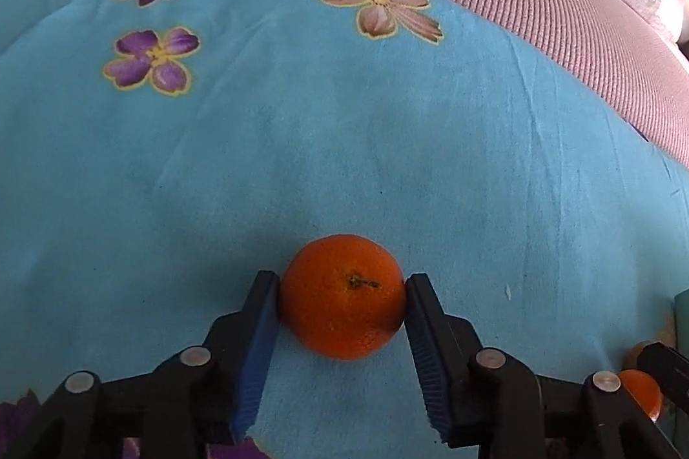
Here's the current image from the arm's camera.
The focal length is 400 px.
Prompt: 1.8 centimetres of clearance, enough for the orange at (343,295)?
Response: No.

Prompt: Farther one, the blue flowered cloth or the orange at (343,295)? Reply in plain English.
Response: Between the orange at (343,295) and the blue flowered cloth, the one that lies farther from the camera is the blue flowered cloth.

